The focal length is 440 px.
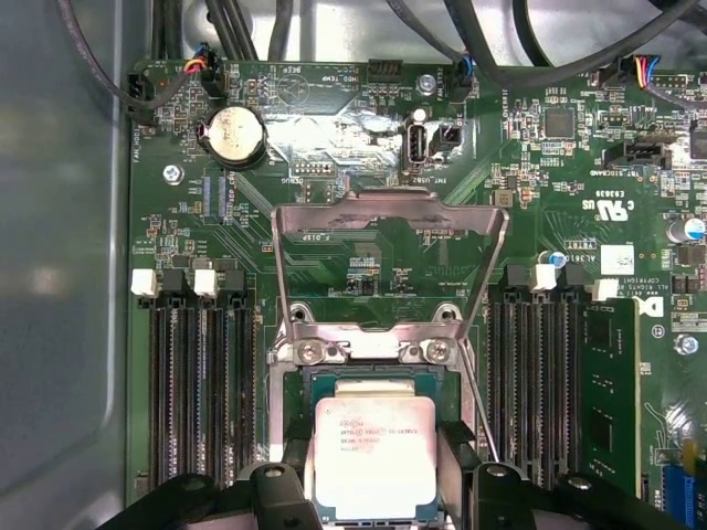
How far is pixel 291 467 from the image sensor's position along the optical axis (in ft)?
0.354

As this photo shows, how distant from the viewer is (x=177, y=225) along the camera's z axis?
163 mm

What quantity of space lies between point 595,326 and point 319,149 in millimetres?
118

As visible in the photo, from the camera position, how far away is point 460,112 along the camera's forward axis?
0.550 ft

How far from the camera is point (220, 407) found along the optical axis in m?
0.160

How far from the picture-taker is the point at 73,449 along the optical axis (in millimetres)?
133

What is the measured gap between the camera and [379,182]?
166mm

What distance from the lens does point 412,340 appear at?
0.520 feet

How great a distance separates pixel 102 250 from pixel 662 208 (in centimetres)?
20.9

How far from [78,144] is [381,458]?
14.3cm

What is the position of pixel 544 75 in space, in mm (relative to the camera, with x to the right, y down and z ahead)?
(71, -72, 160)

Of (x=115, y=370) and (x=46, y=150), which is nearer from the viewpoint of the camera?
(x=46, y=150)

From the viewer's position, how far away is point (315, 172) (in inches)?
6.50

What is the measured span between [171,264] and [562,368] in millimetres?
151

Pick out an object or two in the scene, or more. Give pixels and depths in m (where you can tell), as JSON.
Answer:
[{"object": "round silver coin battery", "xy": [236, 133], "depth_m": 0.158}, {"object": "silvery hinged load plate", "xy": [381, 211]}]

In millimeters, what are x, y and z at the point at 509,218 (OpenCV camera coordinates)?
(60, -20, 167)

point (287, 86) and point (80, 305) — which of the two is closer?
point (80, 305)

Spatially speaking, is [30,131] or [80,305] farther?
[80,305]
